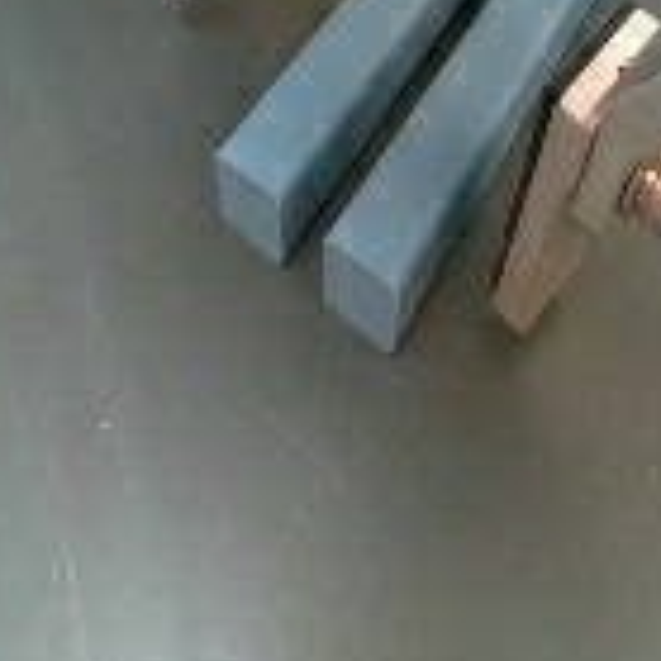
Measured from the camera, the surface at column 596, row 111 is 99mm away.
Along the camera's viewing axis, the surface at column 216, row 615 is 116mm out.
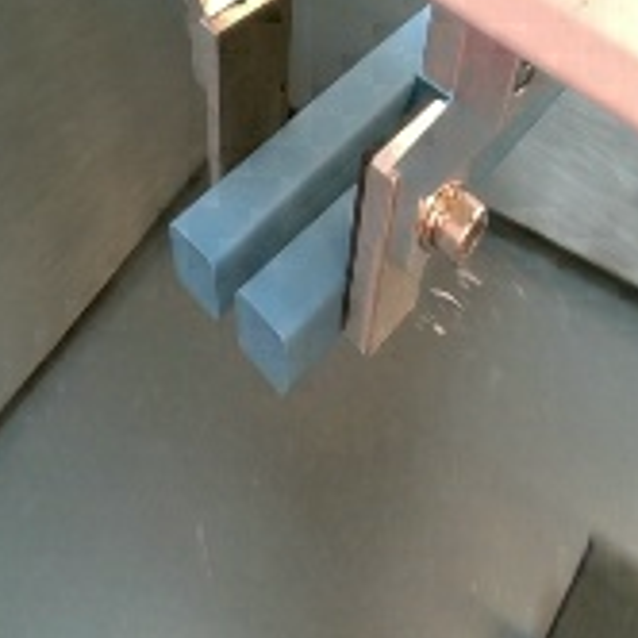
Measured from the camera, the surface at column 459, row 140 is 117mm away.
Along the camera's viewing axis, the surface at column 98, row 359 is 254mm out.
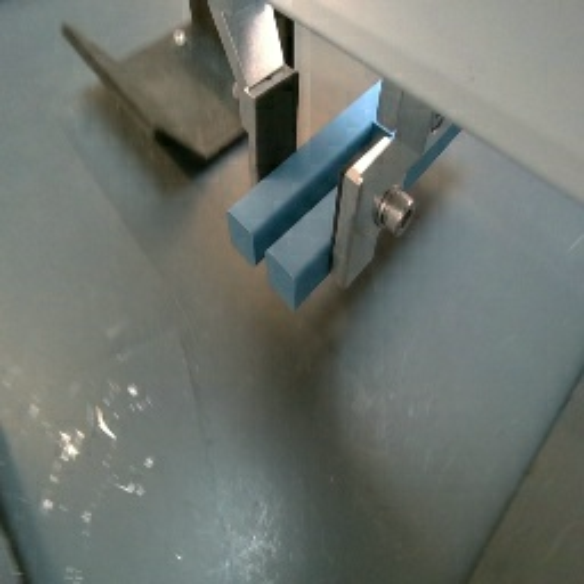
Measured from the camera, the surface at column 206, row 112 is 244mm away.
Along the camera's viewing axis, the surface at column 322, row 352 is 171mm out.
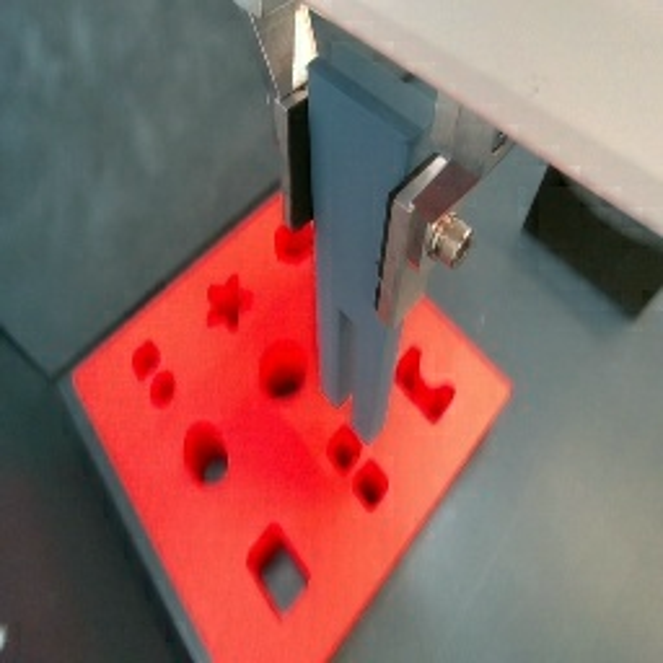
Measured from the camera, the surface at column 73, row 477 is 293mm away.
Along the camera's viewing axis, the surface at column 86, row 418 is 338mm out.
